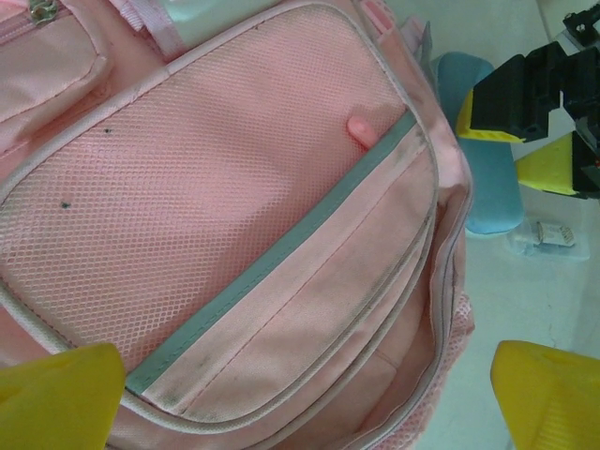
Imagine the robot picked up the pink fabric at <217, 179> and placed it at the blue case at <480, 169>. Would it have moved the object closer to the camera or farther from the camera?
farther
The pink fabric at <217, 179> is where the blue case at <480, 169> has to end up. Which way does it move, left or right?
left
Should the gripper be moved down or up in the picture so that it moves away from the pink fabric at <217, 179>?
down
